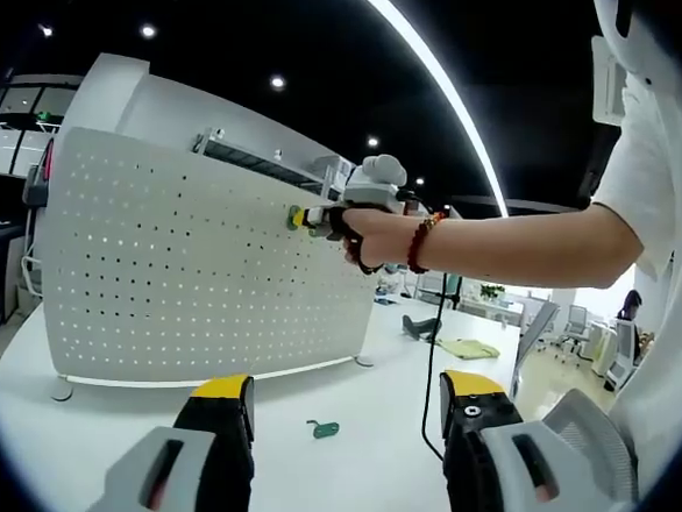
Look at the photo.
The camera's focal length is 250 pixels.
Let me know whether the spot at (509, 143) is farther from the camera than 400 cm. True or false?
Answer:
false
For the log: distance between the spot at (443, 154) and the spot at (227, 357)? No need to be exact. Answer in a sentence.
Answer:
I'd say 413 cm.
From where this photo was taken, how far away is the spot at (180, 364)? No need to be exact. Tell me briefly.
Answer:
31 cm from the camera.
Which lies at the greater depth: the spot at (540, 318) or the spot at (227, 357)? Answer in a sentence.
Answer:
My answer is the spot at (540, 318).
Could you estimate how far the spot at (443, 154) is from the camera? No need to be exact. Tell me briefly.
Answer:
Depth: 355 cm.
